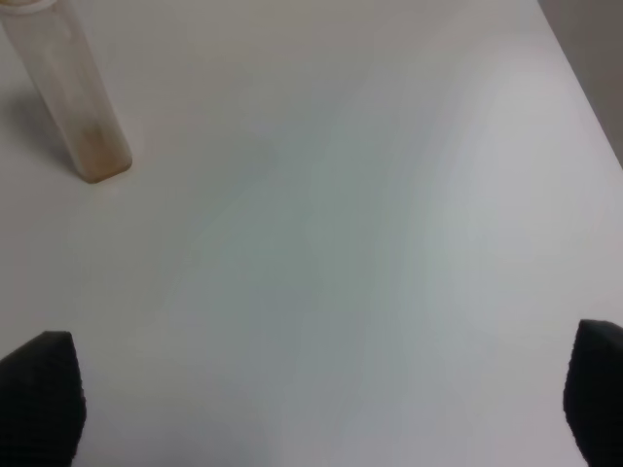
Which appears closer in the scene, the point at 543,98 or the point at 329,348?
the point at 329,348

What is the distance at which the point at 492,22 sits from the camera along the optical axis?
548mm

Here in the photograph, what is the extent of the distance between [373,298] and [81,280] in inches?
6.97

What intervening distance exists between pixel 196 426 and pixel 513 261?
8.58 inches

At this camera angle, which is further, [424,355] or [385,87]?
[385,87]

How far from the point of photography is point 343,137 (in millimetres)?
448

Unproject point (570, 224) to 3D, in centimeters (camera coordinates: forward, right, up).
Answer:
(40.2, 17.3, 0.7)

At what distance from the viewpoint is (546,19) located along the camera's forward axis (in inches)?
22.60

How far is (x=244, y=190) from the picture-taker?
0.411 m

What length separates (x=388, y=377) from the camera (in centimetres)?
32.9

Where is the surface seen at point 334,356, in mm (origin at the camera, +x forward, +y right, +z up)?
(336, 12, -69)

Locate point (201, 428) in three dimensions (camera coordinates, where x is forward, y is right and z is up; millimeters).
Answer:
(308, -58, -100)

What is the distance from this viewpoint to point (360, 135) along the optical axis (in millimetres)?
450

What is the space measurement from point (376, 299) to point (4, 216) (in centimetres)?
24.6

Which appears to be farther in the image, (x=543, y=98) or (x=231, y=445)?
(x=543, y=98)

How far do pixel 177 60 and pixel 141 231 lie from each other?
181 mm

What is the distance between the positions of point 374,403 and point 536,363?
0.318ft

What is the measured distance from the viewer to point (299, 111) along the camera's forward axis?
0.465 metres

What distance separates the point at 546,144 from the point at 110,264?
1.060 feet

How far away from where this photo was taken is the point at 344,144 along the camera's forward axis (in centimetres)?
44.3

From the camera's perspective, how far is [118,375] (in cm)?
32.5
